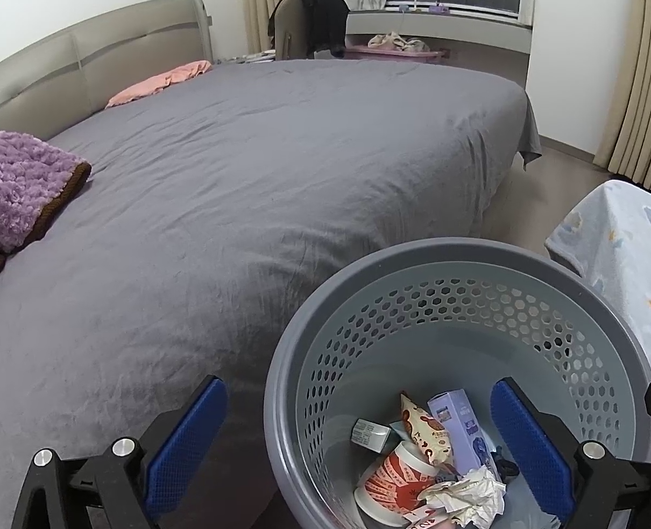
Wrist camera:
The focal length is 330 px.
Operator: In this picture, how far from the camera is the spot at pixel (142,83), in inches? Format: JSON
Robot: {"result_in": 60.6}
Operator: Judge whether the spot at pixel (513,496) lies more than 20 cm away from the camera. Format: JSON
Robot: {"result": true}
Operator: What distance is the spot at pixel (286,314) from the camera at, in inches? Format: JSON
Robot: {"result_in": 10.6}
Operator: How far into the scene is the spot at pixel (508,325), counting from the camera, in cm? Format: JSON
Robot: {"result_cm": 27.8}
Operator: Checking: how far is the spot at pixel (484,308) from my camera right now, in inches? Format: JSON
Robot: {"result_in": 11.2}
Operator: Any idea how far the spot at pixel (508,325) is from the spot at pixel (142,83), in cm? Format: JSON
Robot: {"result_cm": 214.1}
